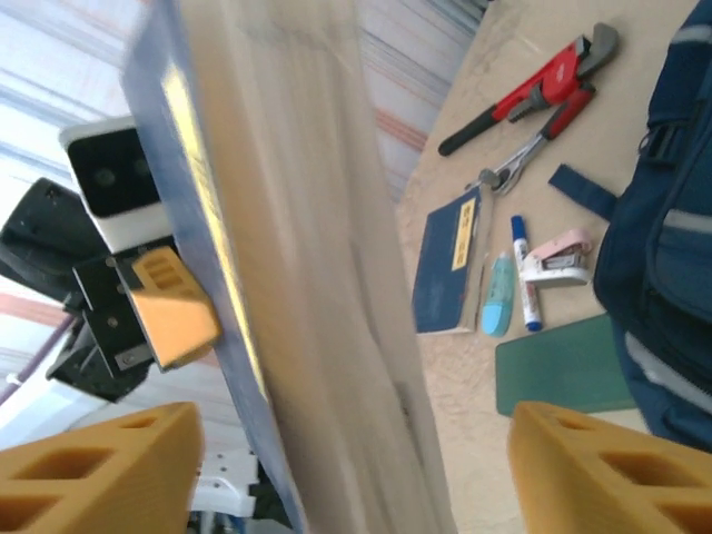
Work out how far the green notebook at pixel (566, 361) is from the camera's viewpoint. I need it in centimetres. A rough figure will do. It's roughly 36 cm from the lens.
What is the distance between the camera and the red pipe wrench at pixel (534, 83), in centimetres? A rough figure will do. Looks like 52 cm.
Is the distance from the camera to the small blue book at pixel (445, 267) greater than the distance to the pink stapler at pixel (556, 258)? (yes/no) yes
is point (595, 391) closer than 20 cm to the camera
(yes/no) no
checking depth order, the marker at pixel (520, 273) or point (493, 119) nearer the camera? The marker at pixel (520, 273) is closer.
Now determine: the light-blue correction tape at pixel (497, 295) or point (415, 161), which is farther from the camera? Point (415, 161) sits farther back.
